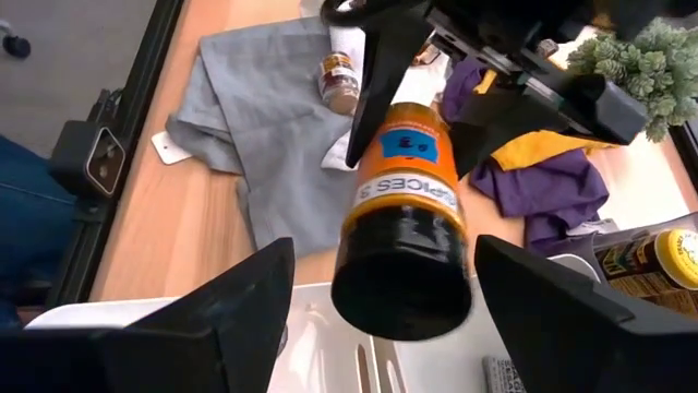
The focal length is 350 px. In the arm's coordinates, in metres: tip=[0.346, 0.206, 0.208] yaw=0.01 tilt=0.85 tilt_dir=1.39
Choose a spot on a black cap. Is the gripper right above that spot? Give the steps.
Black cap: pixel (404, 277)
Where the gripper would land: (379, 255)
Error right in the image ~ 0.007 m
Error up in the image ~ -0.007 m
Image right, in the arm's axes = (cos(yaw), sin(yaw)) = (cos(0.01), sin(0.01)) = (1.000, 0.010)
Image up, in the arm's axes = (-sin(yaw), cos(yaw)) = (-0.010, 1.000)
Move = error right * image right + error up * image up = 0.007 * (1.000, 0.010) + (-0.007) * (-0.010, 1.000) = (0.007, -0.007) m
Target = tip + move = (0.346, 0.206) + (0.007, -0.007) = (0.353, 0.199) m
Distance to move = sqrt(0.007**2 + (-0.007)**2) = 0.010 m
Lined up (within 0.02 m)? 0.010 < 0.02, so yes
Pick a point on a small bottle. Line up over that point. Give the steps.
Small bottle: pixel (339, 83)
Where the gripper would land: (379, 255)
Error right in the image ~ 0.018 m (as if seen from straight overhead; perspective puts the point's pixel left of the landing spot)
Error up in the image ~ 0.235 m
Image right, in the arm's axes = (cos(yaw), sin(yaw)) = (cos(0.01), sin(0.01)) = (1.000, 0.010)
Image up, in the arm's axes = (-sin(yaw), cos(yaw)) = (-0.010, 1.000)
Move = error right * image right + error up * image up = 0.018 * (1.000, 0.010) + 0.235 * (-0.010, 1.000) = (0.016, 0.235) m
Target = tip + move = (0.346, 0.206) + (0.016, 0.235) = (0.362, 0.441) m
Distance to move = sqrt(0.016**2 + 0.235**2) = 0.236 m
Already lined up (within 0.02 m)? 0.236 >= 0.02, so no
